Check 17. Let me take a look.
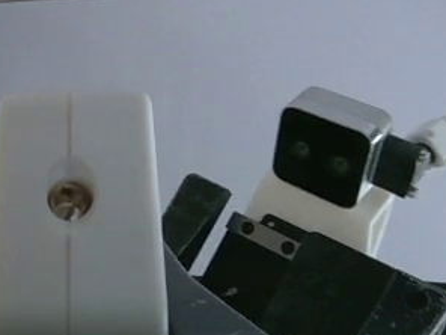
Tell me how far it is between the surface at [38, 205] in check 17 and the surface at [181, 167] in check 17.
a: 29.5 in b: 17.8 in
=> a
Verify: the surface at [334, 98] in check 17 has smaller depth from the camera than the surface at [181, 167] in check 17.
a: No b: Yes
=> b
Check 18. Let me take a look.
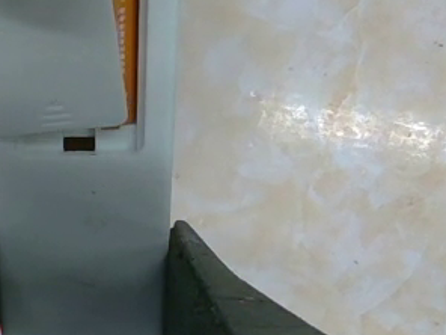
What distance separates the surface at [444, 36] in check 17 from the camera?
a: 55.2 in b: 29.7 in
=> b
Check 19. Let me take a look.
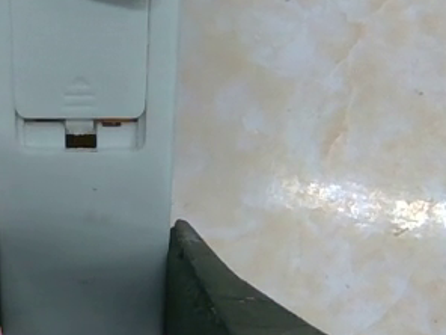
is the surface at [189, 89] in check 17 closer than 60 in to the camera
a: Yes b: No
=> a
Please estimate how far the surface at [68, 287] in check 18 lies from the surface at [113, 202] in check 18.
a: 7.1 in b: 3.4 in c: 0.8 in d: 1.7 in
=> c
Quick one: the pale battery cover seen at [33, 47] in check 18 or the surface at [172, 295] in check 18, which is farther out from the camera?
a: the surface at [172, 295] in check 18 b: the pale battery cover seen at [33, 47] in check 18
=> a
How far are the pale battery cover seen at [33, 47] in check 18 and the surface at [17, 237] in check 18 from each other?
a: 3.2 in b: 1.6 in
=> b
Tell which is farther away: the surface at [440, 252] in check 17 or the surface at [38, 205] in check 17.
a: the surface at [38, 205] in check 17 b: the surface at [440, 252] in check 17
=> b
